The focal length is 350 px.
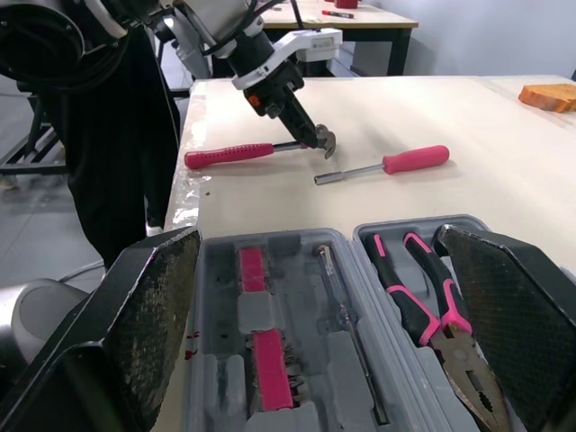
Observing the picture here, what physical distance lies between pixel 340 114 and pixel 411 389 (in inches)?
16.60

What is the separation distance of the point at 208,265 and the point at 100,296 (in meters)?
0.212

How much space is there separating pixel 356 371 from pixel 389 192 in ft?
0.692

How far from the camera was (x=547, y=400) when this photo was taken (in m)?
0.061

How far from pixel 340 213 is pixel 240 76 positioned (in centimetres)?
16.4

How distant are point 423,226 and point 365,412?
0.160 m

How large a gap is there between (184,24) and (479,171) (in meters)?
0.344

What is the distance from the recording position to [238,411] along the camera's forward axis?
0.185 metres

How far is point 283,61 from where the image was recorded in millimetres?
343

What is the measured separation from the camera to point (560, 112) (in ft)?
1.812

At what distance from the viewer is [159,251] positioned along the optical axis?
7.3 centimetres

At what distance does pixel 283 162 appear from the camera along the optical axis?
41.5 centimetres

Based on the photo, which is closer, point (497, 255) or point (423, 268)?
point (497, 255)

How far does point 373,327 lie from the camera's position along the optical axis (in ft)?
0.719

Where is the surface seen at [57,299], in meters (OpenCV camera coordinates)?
(-0.218, 0.079, 0.330)

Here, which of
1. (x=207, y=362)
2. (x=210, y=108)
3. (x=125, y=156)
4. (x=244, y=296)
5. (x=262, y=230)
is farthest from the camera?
(x=125, y=156)

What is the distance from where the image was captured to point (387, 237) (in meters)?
0.287

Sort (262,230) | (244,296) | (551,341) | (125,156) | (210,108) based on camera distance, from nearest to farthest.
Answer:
(551,341), (244,296), (262,230), (210,108), (125,156)

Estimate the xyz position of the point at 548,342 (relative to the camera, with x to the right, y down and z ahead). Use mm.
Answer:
(45, 22, 61)

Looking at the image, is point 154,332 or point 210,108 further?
point 210,108

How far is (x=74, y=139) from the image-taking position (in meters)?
0.795

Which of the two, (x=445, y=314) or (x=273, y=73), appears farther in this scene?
(x=273, y=73)

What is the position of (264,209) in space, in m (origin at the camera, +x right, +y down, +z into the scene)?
(-0.023, -0.006, 0.344)
